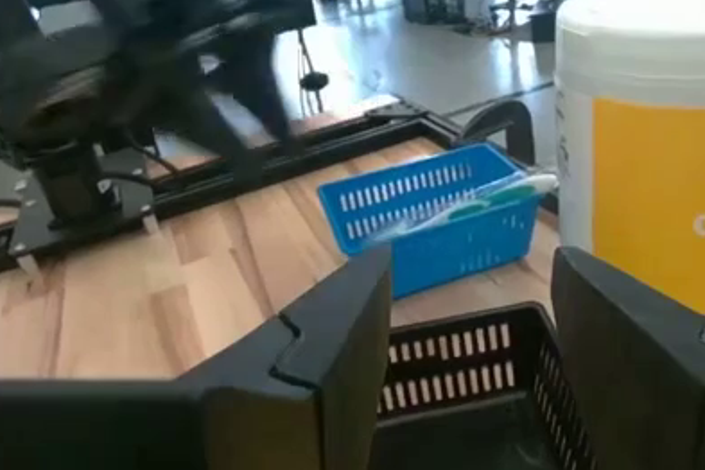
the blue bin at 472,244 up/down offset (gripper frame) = Down 14.6 centimetres.
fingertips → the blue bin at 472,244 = 31.9 centimetres.
